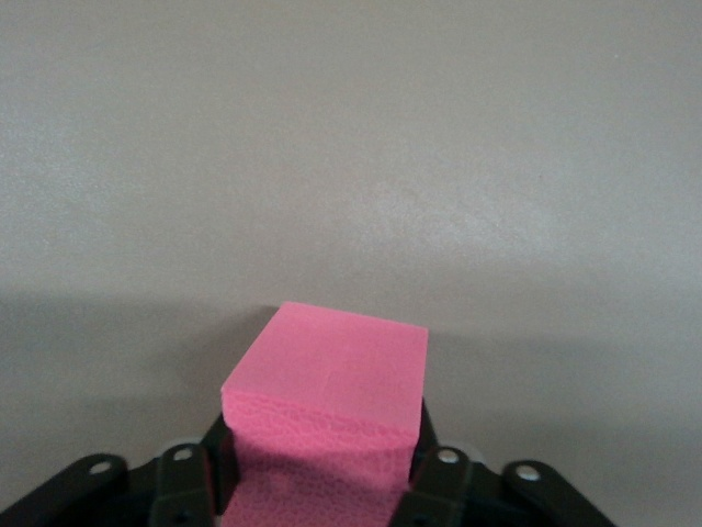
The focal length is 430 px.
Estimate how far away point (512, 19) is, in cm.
22.0
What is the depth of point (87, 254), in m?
0.182
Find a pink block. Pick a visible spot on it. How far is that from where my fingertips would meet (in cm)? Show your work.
Where the fingertips would meet: at (327, 429), depth ≈ 16.4 cm
Pink block: at (323, 394), depth ≈ 12.7 cm
Ahead = object depth − fingertip depth = 12.7 − 16.4 = -3.7 cm
Right of the fingertips ≈ 0.1 cm
Down from the fingertips ≈ -2.4 cm
Total distance = √(ahead² + right² + down²) = √((-3.7)² + 0.1² + (-2.4)²) = 4.4 cm
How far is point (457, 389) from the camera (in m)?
0.213
